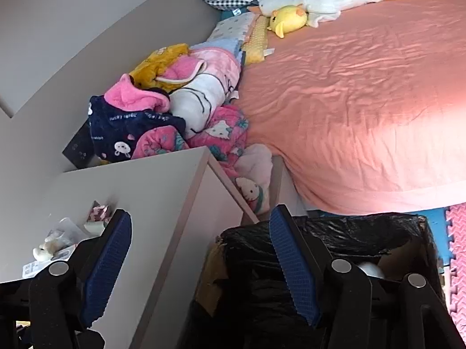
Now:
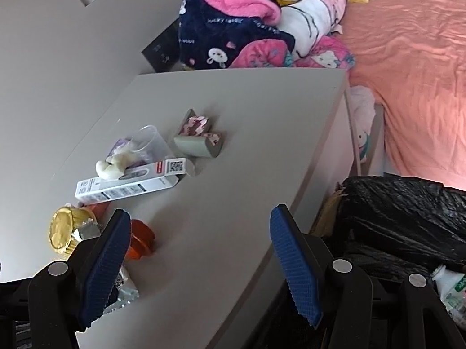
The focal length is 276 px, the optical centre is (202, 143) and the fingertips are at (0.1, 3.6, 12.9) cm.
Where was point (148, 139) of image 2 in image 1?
[67, 228]
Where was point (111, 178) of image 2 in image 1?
[45, 260]
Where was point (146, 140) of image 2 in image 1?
[65, 229]
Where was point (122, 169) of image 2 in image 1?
[51, 252]
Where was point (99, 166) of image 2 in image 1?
[35, 252]
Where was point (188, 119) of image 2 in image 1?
[93, 209]
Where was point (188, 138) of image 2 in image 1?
[94, 223]
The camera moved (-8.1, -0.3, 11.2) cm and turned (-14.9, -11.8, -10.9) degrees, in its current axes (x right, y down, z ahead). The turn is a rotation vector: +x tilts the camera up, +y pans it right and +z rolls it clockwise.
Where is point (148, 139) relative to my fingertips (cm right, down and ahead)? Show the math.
Same point in image 1: (67, 228)
Lens distortion: too large to triangulate
Estimated depth: about 35.5 cm
Right of the camera = (x - centre x) * depth / focal length = (148 - 202) * 35.5 / 276 = -6.9 cm
Down from the camera = (y - centre y) * depth / focal length = (139 - 143) * 35.5 / 276 = -0.5 cm
From the fingertips = (right, down, depth) - fingertips = (-6.9, -0.5, 35.5) - (0.1, 3.6, 12.9) = (-7.0, -4.1, 22.6) cm
Would closing now pinch that exact spot? no
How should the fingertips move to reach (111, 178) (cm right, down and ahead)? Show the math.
Same point in image 1: (45, 260)
Lens distortion: too large to triangulate
Estimated depth: about 33.2 cm
Right of the camera: about -11.4 cm
Down from the camera: about 4.4 cm
From the fingertips = (right, down, depth) - fingertips = (-11.4, 4.4, 33.2) - (0.1, 3.6, 12.9) = (-11.5, 0.8, 20.3) cm
Would closing now pinch that exact spot? no
